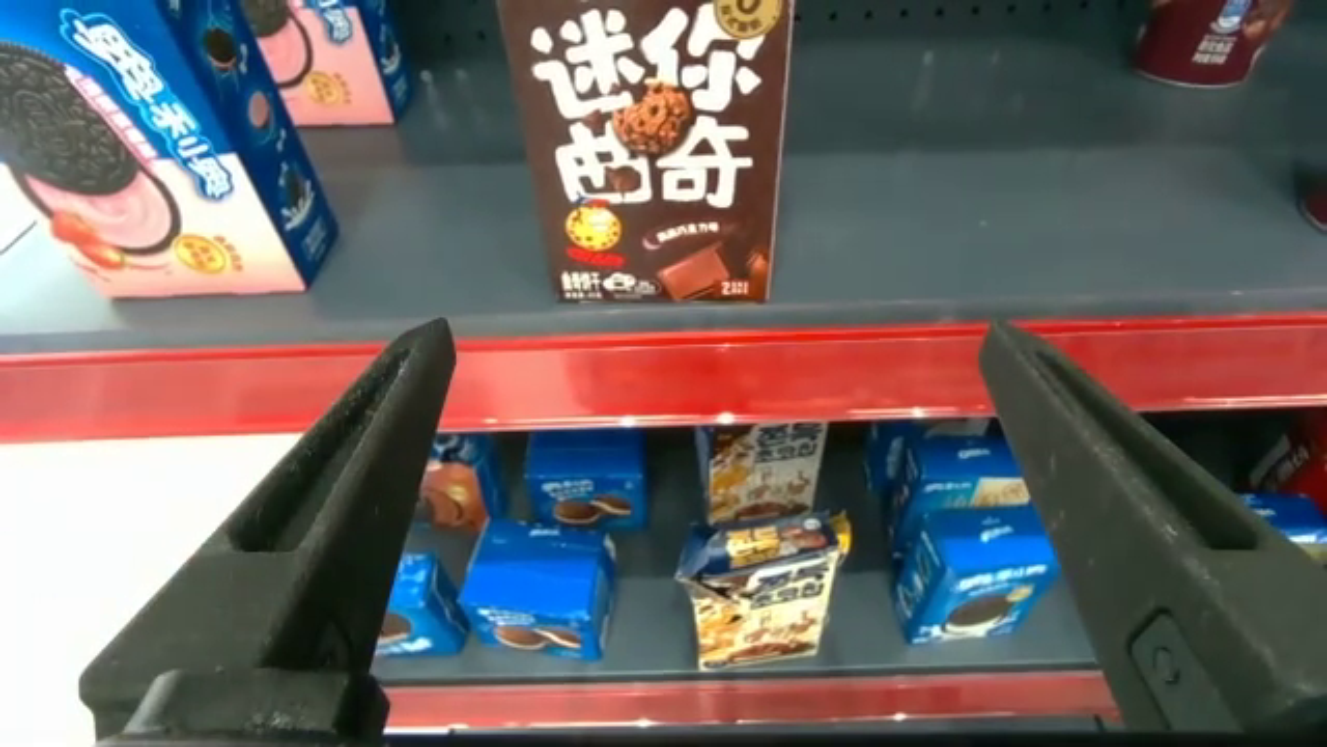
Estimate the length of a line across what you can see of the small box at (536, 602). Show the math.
Physical size ≈ 9.7 cm
Edge pixels: (530, 650), (546, 527)
Apparent size = √((546 - 530)² + (650 - 527)²) = 124 px
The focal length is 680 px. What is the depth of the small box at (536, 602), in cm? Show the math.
Distance = focal length × physical size / apparent size = 680 × 9.7 / 124 = 53.2 cm
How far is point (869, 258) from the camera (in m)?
0.28
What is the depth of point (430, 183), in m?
0.31
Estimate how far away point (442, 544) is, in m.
0.61
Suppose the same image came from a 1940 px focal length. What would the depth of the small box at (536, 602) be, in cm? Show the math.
Distance = focal length × physical size / apparent size = 1940 × 9.7 / 124 = 151.8 cm
